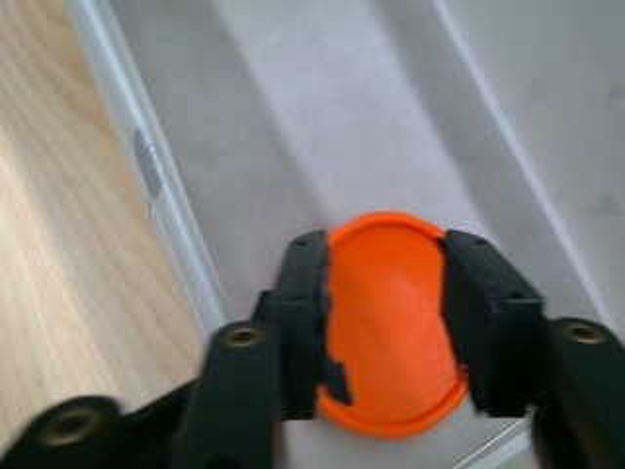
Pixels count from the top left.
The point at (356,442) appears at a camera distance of 29 centimetres.
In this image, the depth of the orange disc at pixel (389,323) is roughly 30 centimetres.
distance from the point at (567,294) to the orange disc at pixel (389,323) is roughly 16 centimetres
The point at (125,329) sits 29 centimetres from the camera.
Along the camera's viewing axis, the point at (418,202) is 33 centimetres out.
